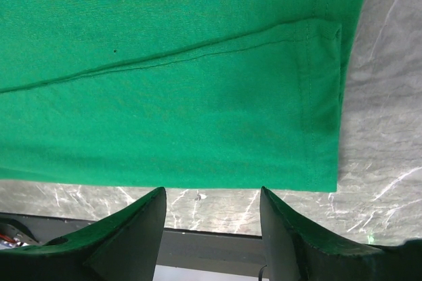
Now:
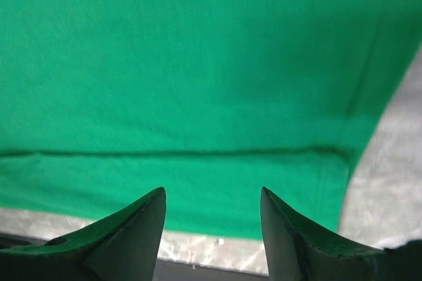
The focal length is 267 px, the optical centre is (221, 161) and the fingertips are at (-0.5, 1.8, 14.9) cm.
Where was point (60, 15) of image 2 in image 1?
out of view
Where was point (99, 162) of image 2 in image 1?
[29, 99]
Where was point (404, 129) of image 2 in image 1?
out of view
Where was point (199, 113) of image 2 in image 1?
out of view
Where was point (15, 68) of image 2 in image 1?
out of view
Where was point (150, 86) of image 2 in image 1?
out of view
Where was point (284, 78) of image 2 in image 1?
out of view
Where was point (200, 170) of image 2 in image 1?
[145, 91]
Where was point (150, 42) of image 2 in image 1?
out of view
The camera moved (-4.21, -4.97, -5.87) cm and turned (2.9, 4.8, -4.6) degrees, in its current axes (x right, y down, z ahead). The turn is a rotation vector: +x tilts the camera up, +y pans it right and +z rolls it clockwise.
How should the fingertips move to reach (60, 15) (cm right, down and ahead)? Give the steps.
Match in image 1: out of view, so can't triangulate
Depth: about 15.8 cm
Right of the camera: about -9.7 cm
Down from the camera: about -8.8 cm
Offset = (right, down, depth) - fingertips = (-9.7, -8.8, 15.8) - (-0.5, 1.8, 14.9) = (-9.2, -10.6, 0.9) cm
Would the fingertips close on that exact spot? no
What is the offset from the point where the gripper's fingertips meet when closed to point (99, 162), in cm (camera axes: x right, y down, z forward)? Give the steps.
Match in image 1: (29, 99)
Lens distortion: small
Corrected for the turn = (29, 99) rotated by (-2.9, -4.8, 4.6) degrees = (1, 93)
Shift in x = 1 - 99 = -98 px
Pixels from centre = 1 - 221 = -220 px
Depth = (focal length * move right - pixels from centre * move ahead) / shift = (267 * (-4.21) - (-220) * (-5.87)) / (-98) = (-1124.07 - 1291.4) / (-98) = -2415.47 / (-98) = 24.6 cm
Right of the camera = (x - centre x) * depth / focal length = (99 - 221) * 24.6 / 267 = -11.2 cm
Down from the camera = (y - centre y) * depth / focal length = (162 - 161) * 24.6 / 267 = 0.1 cm
Offset = (right, down, depth) - fingertips = (-11.2, 0.1, 24.6) - (-0.5, 1.8, 14.9) = (-10.7, -1.7, 9.7) cm
Would the fingertips close on that exact spot? no
